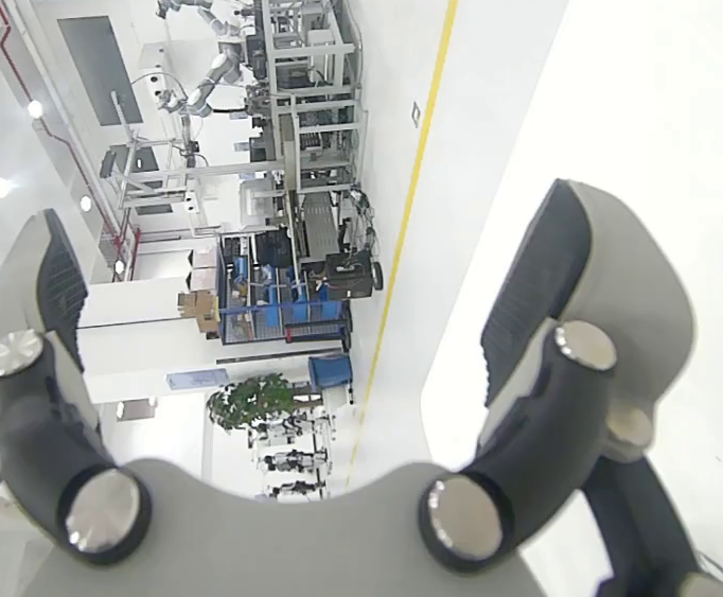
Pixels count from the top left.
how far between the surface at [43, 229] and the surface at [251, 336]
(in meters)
Approximately 6.057 m
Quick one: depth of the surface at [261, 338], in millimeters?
Approximately 6035 mm
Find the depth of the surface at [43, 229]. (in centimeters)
Approximately 9.7 cm
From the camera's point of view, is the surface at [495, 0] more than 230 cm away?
No
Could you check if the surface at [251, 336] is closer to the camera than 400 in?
Yes
